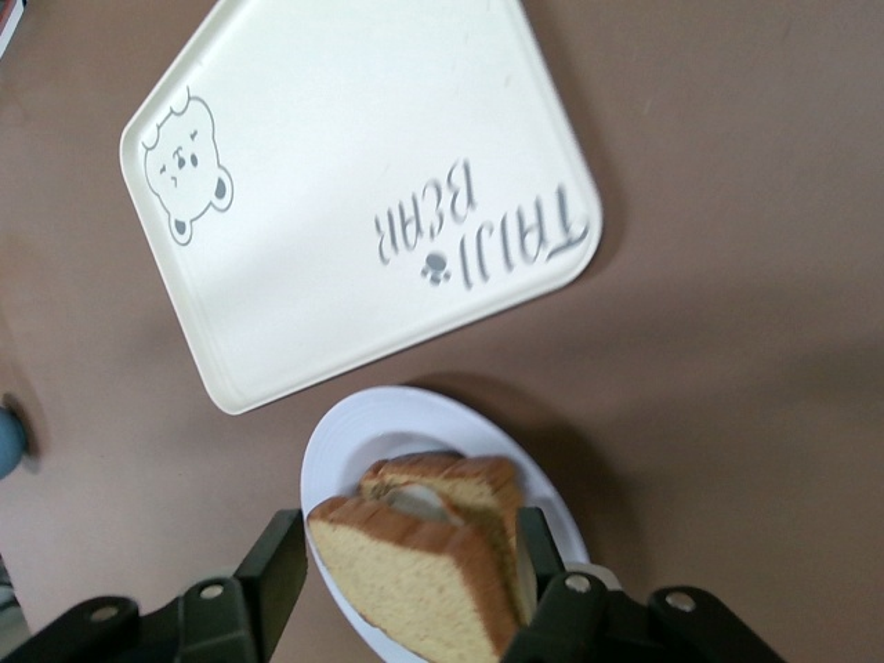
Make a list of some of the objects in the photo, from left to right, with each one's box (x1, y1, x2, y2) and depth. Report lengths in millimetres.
1. blue round object: [0, 407, 26, 479], 772 mm
2. white tray: [120, 0, 601, 414], 363 mm
3. white plate: [301, 387, 588, 662], 341 mm
4. bread slice: [308, 496, 518, 663], 269 mm
5. bread slice: [359, 453, 529, 624], 277 mm

